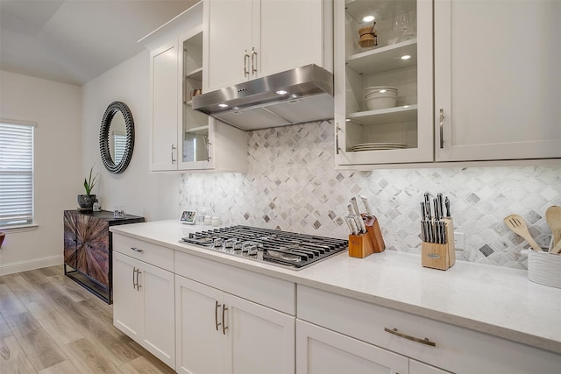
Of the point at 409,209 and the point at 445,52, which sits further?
the point at 409,209

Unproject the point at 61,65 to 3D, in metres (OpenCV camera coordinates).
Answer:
(-3.07, -1.71, 4.04)

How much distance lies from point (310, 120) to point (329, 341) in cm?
132

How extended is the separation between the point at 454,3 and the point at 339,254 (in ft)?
4.02

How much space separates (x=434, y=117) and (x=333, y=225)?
0.88 meters

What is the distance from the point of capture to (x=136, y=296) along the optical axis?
2146mm

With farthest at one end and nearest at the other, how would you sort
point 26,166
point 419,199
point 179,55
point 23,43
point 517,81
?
point 26,166 → point 23,43 → point 179,55 → point 419,199 → point 517,81

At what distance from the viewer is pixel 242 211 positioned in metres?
2.37

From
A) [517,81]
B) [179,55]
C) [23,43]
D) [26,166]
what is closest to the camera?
[517,81]

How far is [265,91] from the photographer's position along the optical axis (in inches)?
60.6

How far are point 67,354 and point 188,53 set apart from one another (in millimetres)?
2516

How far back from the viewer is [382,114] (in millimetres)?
1406

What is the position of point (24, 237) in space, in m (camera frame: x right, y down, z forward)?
(-3.75, 0.74, 4.21)

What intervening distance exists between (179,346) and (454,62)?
2099 millimetres

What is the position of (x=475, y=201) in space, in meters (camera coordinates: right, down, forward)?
(0.93, 0.07, 1.37)

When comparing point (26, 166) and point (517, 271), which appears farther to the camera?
point (26, 166)

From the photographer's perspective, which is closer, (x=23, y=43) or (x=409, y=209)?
(x=409, y=209)

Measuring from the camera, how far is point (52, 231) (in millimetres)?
4488

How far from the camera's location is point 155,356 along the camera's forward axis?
216 centimetres

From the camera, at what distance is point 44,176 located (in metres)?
4.39

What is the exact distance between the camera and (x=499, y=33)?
1077 millimetres

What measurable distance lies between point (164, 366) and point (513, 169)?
2.45 metres

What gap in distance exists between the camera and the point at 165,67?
7.95 ft
